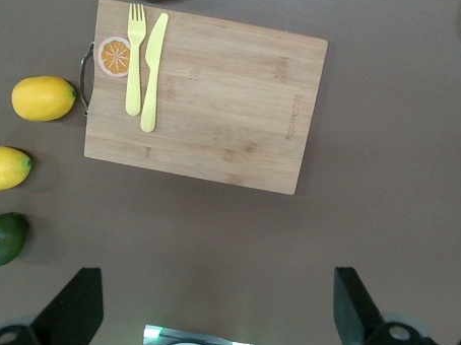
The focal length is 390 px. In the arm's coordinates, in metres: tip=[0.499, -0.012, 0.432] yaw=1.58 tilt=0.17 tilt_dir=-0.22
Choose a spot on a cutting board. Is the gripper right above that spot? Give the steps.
Cutting board: pixel (237, 92)
Going straight down, the gripper lands at: (247, 96)
Error right in the picture ≈ -0.015 m
Error up in the picture ≈ 0.005 m
Picture right, in the arm's axes = (cos(yaw), sin(yaw)) = (cos(1.58), sin(1.58)) = (-0.009, 1.000)
Picture up, in the arm's axes = (-sin(yaw), cos(yaw)) = (-1.000, -0.009)
Move = error right * picture right + error up * picture up = -0.015 * (-0.009, 1.000) + 0.005 * (-1.000, -0.009) = (-0.005, -0.015) m
Goal = tip + move = (0.499, -0.012) + (-0.005, -0.015) = (0.494, -0.027) m
Distance to move = sqrt((-0.005)^2 + (-0.015)^2) = 0.016 m
Lined up (within 0.02 m)? 0.016 < 0.02, so yes
